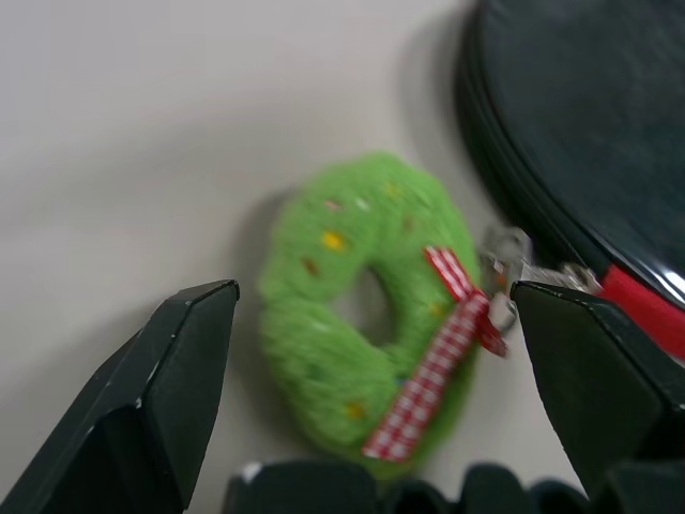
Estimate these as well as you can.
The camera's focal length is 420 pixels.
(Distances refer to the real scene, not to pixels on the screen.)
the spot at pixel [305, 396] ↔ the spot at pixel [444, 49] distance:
0.148 m
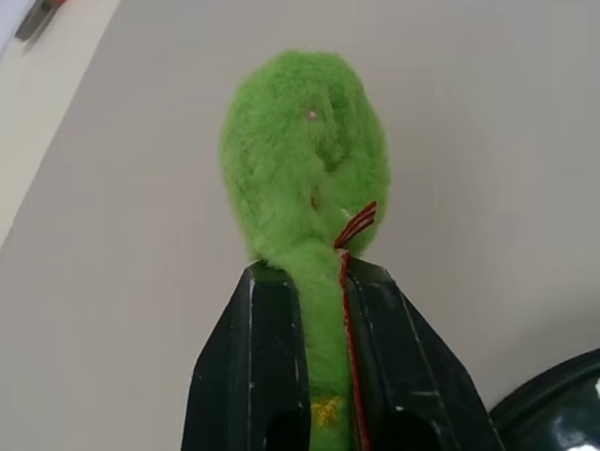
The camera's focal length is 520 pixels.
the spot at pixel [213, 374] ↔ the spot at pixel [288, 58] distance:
0.068 m
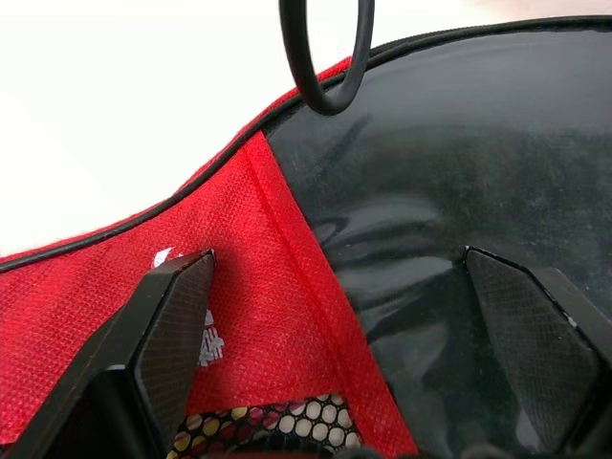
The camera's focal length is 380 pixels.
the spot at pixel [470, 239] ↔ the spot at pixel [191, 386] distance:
0.083 m
